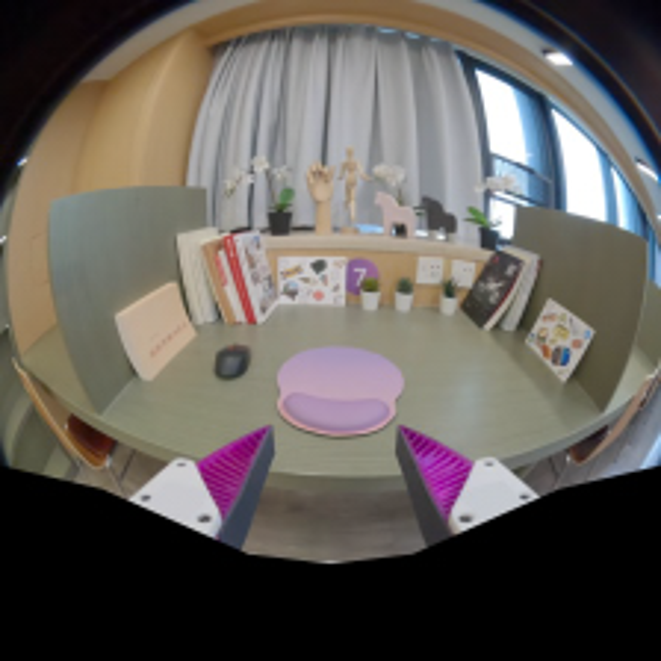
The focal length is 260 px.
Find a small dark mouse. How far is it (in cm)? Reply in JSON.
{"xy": [231, 364], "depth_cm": 46.0}
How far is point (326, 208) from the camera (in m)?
0.767
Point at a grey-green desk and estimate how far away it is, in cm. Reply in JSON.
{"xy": [444, 379], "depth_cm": 46.2}
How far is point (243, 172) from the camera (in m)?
0.689
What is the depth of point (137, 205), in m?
0.384
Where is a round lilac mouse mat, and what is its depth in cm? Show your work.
Pixel: (340, 388)
Edge pixels: (278, 390), (399, 390)
Apparent size = 399 - 278 = 121 px
True size ≈ 20.9 cm
Distance from the camera = focal length · true size / apparent size = 260 · 20.9 / 121 = 44.9 cm
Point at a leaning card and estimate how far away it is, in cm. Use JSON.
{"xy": [151, 329], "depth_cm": 46.6}
